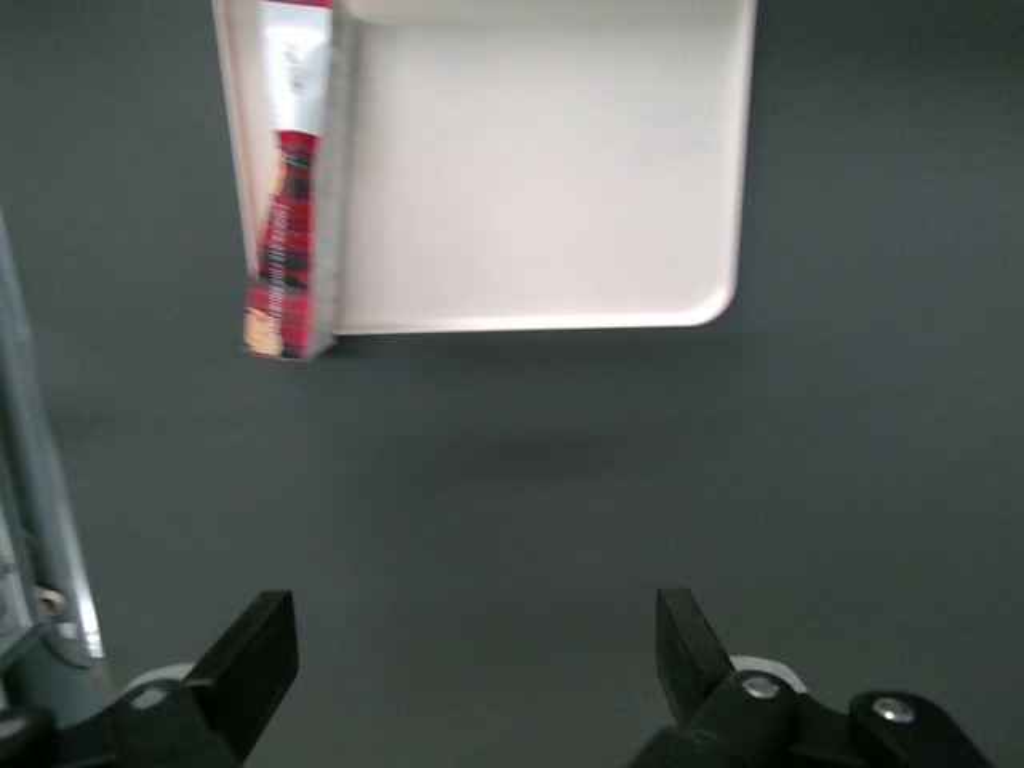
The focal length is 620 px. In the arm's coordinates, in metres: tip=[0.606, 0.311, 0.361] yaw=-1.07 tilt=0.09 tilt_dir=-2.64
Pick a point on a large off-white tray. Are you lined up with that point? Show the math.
Large off-white tray: pixel (549, 148)
Spot straight below the gripper: (499, 343)
Error right in the picture ≈ 0.041 m
Error up in the picture ≈ 0.152 m
Picture right, in the arm's axes = (cos(yaw), sin(yaw)) = (cos(-1.07), sin(-1.07)) = (0.480, -0.877)
Picture up, in the arm's axes = (-sin(yaw), cos(yaw)) = (0.877, 0.480)
Move = error right · picture right + error up · picture up = 0.041 · (0.480, -0.877) + 0.152 · (0.877, 0.480) = (0.153, 0.037) m
New position = tip + move = (0.606, 0.311) + (0.153, 0.037) = (0.759, 0.348) m
Distance to move = √(0.153² + 0.037²) = 0.157 m
Lined up (within 0.02 m)? 0.157 ≥ 0.02, so no
